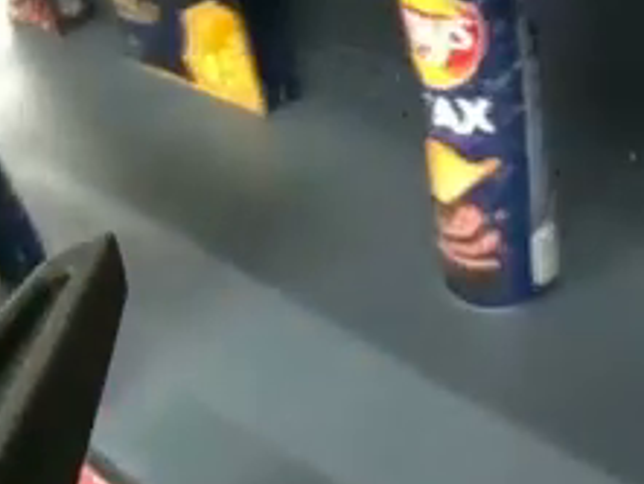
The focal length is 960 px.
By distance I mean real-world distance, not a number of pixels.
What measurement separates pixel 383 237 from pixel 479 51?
0.16 meters

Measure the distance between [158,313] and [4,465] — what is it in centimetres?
45.1

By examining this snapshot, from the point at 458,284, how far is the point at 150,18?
1.228ft

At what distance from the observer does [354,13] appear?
0.66 metres

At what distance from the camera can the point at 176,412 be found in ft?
1.57

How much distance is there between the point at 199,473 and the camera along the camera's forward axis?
44.8 centimetres

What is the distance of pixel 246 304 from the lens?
525 mm

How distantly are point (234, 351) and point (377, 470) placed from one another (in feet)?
0.37

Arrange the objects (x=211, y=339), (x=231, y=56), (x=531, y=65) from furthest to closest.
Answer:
1. (x=231, y=56)
2. (x=211, y=339)
3. (x=531, y=65)

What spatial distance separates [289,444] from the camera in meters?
0.45

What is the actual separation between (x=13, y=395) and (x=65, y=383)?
0.01 metres

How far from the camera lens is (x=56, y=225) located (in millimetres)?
628

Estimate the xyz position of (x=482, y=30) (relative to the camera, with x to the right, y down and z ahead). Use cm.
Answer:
(6.6, -8.6, 38.9)

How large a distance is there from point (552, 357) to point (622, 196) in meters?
0.11

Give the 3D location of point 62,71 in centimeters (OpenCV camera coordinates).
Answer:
(-20.2, -13.3, 78.4)

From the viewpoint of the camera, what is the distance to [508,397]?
0.44 metres

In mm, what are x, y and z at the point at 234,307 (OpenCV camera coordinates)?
(-46, 37, 525)

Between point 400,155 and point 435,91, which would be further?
point 400,155

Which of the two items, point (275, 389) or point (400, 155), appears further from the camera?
point (400, 155)

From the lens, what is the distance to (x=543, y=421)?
1.382 ft

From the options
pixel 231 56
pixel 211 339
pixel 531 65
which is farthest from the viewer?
pixel 231 56

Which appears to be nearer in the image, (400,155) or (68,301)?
(68,301)

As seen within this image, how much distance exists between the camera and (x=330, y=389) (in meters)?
0.47
